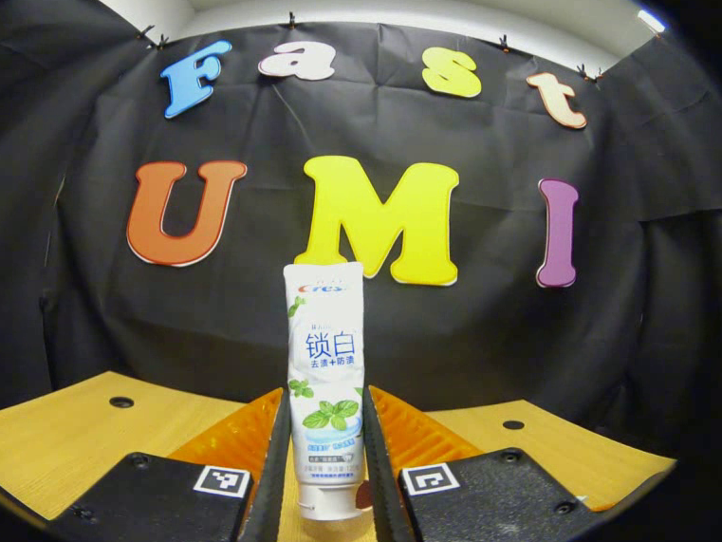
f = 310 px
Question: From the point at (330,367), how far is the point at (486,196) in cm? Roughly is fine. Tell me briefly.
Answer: About 66 centimetres.

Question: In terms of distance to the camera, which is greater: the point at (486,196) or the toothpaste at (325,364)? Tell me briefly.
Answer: The point at (486,196).

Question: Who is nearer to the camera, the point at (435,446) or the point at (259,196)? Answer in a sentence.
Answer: The closer one is the point at (435,446).

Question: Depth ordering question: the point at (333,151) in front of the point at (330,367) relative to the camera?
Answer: No.

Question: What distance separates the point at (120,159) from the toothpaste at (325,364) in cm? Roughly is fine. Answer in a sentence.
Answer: I'd say 83 centimetres.

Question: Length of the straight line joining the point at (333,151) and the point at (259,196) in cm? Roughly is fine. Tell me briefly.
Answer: About 20 centimetres.

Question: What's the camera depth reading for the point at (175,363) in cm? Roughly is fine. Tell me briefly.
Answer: Estimated at 58 centimetres.

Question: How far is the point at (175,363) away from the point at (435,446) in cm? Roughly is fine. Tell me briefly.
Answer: ~69 centimetres

